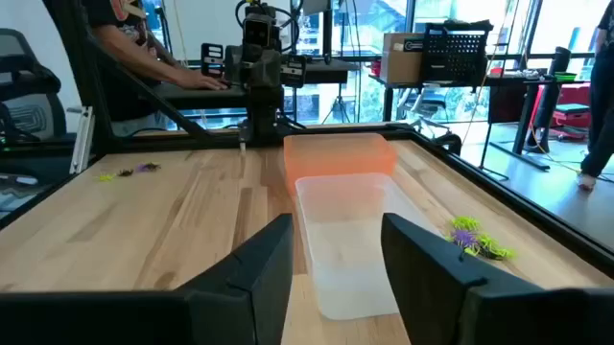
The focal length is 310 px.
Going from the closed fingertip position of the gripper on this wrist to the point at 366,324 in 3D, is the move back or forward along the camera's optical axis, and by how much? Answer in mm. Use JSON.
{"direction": "forward", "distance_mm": 171}

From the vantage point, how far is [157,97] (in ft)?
2.219

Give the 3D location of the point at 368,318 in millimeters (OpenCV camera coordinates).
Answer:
(52, 135, 285)

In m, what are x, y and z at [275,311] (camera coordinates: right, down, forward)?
(-0.009, 0.034, 0.076)

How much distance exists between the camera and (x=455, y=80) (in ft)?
7.661

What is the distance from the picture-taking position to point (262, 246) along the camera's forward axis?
0.253 feet

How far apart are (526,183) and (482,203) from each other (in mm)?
2582

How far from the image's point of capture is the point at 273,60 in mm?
531

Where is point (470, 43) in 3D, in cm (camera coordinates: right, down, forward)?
(112.7, -92.5, 220.8)

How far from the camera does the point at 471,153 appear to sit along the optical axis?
10.183 ft

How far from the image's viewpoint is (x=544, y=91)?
287.5cm

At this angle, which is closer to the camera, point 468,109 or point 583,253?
point 583,253

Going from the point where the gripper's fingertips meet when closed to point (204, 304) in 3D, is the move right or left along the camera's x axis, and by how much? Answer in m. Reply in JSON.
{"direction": "left", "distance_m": 0.024}

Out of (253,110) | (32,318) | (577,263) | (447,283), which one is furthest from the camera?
(253,110)

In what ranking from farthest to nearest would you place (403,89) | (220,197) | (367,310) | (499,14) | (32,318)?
(499,14) > (403,89) > (220,197) > (367,310) > (32,318)

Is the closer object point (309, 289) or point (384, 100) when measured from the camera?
point (309, 289)

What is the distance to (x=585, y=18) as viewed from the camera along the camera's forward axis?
12.246 feet

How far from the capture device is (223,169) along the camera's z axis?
2.031 feet

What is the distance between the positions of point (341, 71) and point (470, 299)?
114.2 centimetres

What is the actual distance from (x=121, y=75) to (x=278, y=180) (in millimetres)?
408

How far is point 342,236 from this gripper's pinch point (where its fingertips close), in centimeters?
30.3

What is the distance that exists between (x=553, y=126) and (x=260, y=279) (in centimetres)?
453.8

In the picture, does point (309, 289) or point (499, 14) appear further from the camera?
point (499, 14)

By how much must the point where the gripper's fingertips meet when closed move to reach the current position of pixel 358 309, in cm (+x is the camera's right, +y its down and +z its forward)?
(3.3, 11.2, 18.6)

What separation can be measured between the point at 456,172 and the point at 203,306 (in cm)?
62.4

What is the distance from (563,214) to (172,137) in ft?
8.181

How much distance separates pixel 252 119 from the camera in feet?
2.387
